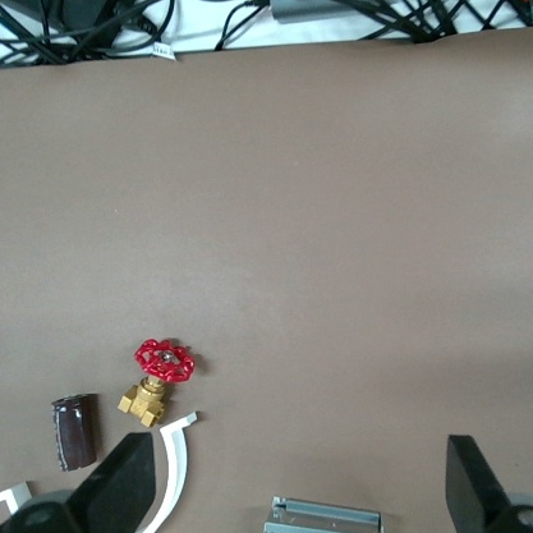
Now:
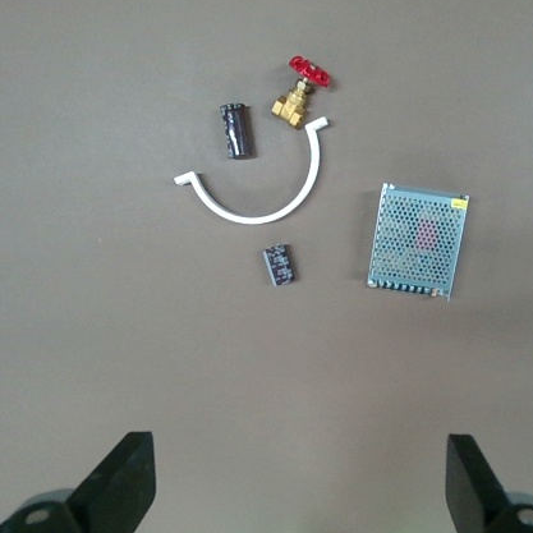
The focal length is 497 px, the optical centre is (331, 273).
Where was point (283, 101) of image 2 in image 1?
[132, 397]
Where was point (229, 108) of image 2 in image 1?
[66, 403]
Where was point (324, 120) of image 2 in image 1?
[186, 421]
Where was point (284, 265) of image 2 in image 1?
out of view
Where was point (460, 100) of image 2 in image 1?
[372, 385]
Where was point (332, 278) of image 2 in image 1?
out of view
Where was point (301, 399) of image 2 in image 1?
out of view
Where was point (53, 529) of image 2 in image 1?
on the gripper
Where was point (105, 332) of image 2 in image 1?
out of view
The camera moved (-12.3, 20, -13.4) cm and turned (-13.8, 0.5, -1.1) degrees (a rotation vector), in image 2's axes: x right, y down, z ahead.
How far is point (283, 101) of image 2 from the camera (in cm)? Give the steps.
Same point in image 1: (132, 397)
Lens distortion: small
Corrected for the turn = (132, 397) rotated by (13.8, -0.5, 1.1) degrees = (132, 271)
Parallax in y = 271 - 101 = 170 px
Pixels from centre = 271 - 273 = -2 px
Depth = (focal length * move down - pixels from centre * move ahead) / parallax = (497 * 20 - (-2) * (-13.4)) / 170 = (9940 - 26.8) / 170 = 9913.2 / 170 = 58.3 cm
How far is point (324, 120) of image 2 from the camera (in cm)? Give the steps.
Same point in image 1: (186, 421)
Lens distortion: small
Corrected for the turn = (186, 421) rotated by (13.8, -0.5, 1.1) degrees = (186, 295)
Parallax in y = 295 - 120 = 175 px
Pixels from centre = 295 - 273 = 22 px
Depth = (focal length * move down - pixels from centre * move ahead) / parallax = (497 * 20 - 22 * (-13.4)) / 175 = (9940 - (-294.8)) / 175 = 10234.8 / 175 = 58.5 cm
